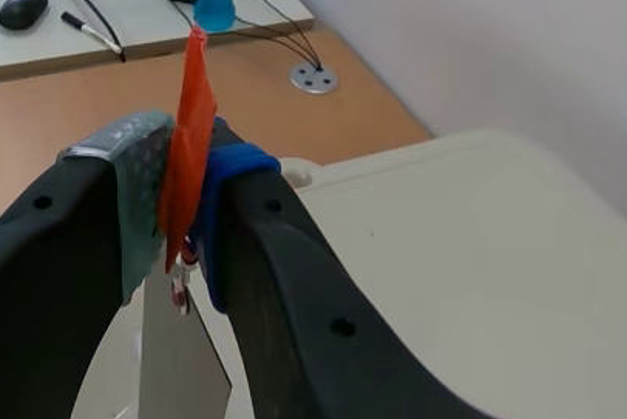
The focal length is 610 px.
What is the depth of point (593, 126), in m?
0.641
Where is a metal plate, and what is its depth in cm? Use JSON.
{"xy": [309, 79], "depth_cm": 94.9}
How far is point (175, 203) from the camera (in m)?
0.115
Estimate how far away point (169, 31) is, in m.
0.996
